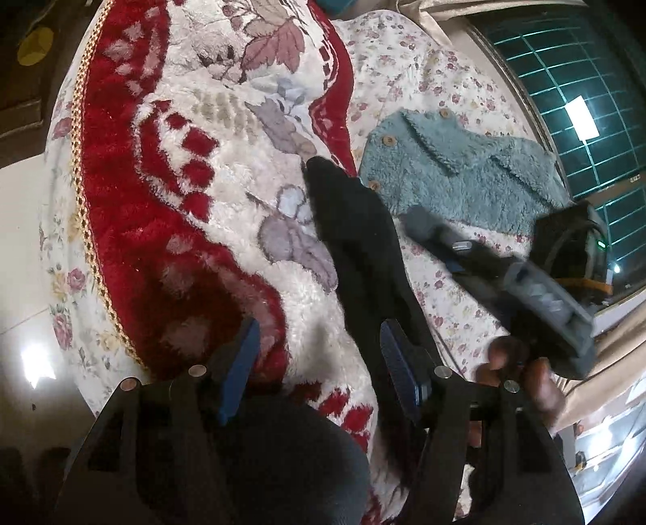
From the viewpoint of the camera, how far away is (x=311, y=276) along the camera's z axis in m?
0.188

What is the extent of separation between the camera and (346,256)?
9.14 inches

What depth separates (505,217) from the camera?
49.1cm

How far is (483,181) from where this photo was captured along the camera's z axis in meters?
0.490

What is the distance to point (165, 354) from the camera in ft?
0.373

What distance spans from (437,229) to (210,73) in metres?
0.293

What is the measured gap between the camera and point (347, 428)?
17.8cm

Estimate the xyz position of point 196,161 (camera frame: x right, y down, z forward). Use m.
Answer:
(-0.092, -0.076, 0.158)

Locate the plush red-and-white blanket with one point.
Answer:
(170, 170)

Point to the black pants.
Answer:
(359, 242)

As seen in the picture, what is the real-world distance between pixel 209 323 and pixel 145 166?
11.5cm

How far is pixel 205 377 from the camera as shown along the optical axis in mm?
72

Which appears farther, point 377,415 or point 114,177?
point 377,415

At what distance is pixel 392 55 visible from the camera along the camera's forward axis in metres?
0.477

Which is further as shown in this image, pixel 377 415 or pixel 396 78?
pixel 396 78

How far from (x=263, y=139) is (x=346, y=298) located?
0.591ft

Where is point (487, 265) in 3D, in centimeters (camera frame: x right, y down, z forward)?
(8.4, 0.1, 10.4)

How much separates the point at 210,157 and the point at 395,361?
0.185m

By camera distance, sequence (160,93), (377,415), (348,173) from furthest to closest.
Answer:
(348,173) > (377,415) > (160,93)
